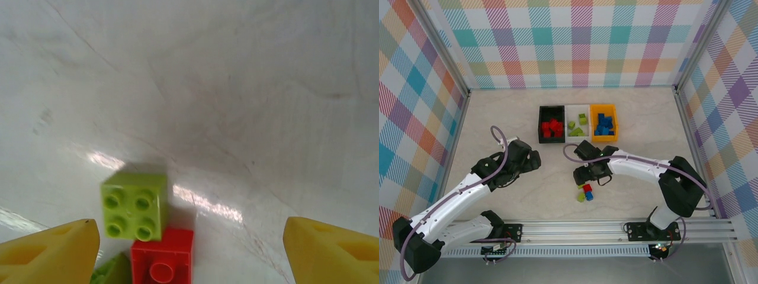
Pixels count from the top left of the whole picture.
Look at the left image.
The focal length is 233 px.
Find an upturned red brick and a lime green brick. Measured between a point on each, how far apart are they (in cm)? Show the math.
Upturned red brick: at (161, 257), depth ≈ 12.6 cm
Lime green brick: at (133, 205), depth ≈ 11.7 cm
Difference across the image ≈ 3.4 cm
Depth difference = 12.6 − 11.7 = 0.9 cm
Total distance = √(difference across the image² + depth difference²) = √(3.4² + 0.9²) = 3.5 cm
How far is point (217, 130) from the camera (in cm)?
12.5
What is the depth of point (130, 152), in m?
0.134
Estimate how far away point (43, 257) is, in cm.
6.3
